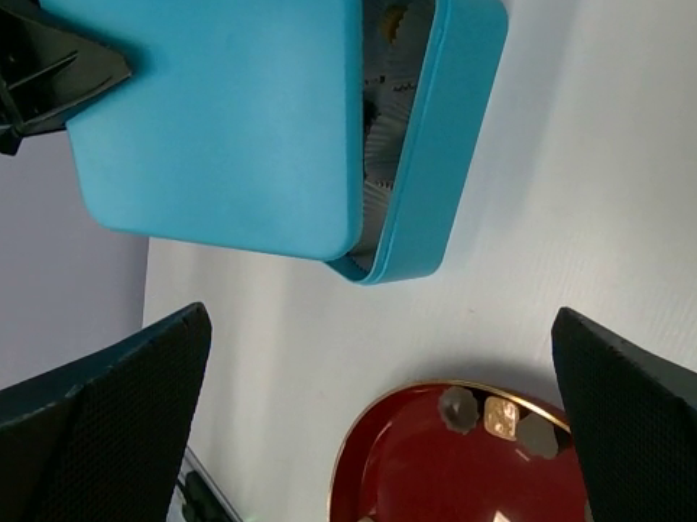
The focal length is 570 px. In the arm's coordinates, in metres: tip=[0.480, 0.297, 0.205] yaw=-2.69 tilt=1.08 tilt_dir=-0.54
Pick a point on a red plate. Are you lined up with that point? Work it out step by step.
Red plate: at (479, 518)
Going straight down, the gripper lands at: (652, 278)
Error right in the picture ≈ -0.106 m
Error up in the picture ≈ -0.162 m
Picture right, in the arm's axes = (cos(yaw), sin(yaw)) = (cos(-2.69), sin(-2.69)) = (-0.900, -0.436)
Picture up, in the arm's axes = (-sin(yaw), cos(yaw)) = (0.436, -0.900)
Move = error right × picture right + error up × picture up = -0.106 × (-0.900, -0.436) + (-0.162) × (0.436, -0.900) = (0.025, 0.192) m
Target = tip + move = (0.480, 0.297) + (0.025, 0.192) = (0.505, 0.489) m
Distance to move = √(0.025² + 0.192²) = 0.194 m
Lined up (within 0.02 m)? 0.194 ≥ 0.02, so no
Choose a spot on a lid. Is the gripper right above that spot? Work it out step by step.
Lid: at (229, 143)
Going straight down, the gripper lands at: (652, 278)
Error right in the picture ≈ -0.163 m
Error up in the picture ≈ 0.068 m
Picture right, in the arm's axes = (cos(yaw), sin(yaw)) = (cos(-2.69), sin(-2.69)) = (-0.900, -0.436)
Picture up, in the arm's axes = (-sin(yaw), cos(yaw)) = (0.436, -0.900)
Move = error right × picture right + error up × picture up = -0.163 × (-0.900, -0.436) + 0.068 × (0.436, -0.900) = (0.176, 0.010) m
Target = tip + move = (0.480, 0.297) + (0.176, 0.010) = (0.656, 0.307) m
Distance to move = √(0.176² + 0.010²) = 0.176 m
Lined up (within 0.02 m)? 0.176 ≥ 0.02, so no
